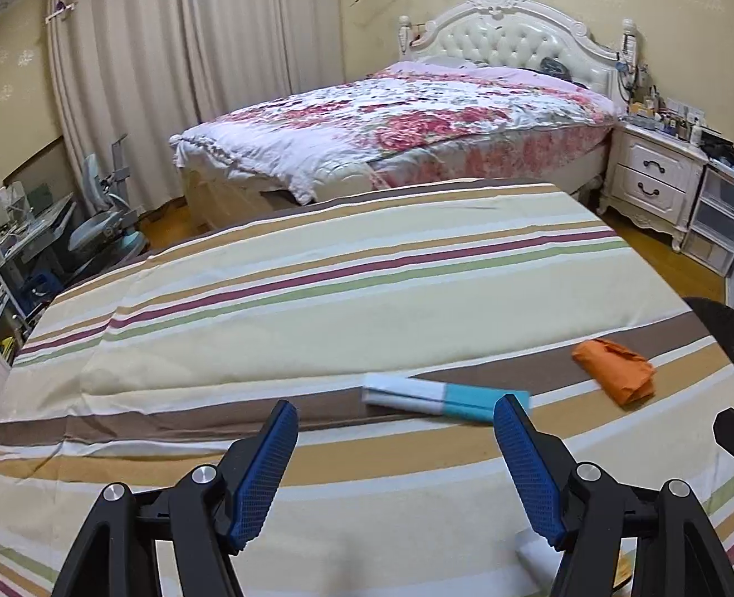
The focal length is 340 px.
Which has the larger depth value, the white-and-teal tube at column 444, row 396 or the point at column 267, row 440? Answer in a sentence.
Answer: Between the white-and-teal tube at column 444, row 396 and the point at column 267, row 440, the greater distance from the camera belongs to the white-and-teal tube at column 444, row 396.
Depth to the point at column 313, row 102, please. Roughly is fine. Answer in a sentence.
Answer: The depth at the point at column 313, row 102 is 1.18 m.
Guess how far the point at column 549, row 255 is from the lens. Roughly is fine. Answer in a sentence.
Answer: The depth at the point at column 549, row 255 is 0.27 m.
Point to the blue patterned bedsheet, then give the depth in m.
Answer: The camera can't see the blue patterned bedsheet from here.
closer one? the point at column 552, row 243 / the orange crumpled wrapper at column 616, row 370
Answer in a sentence.
Answer: Out of the point at column 552, row 243 and the orange crumpled wrapper at column 616, row 370, closest to the camera is the orange crumpled wrapper at column 616, row 370.
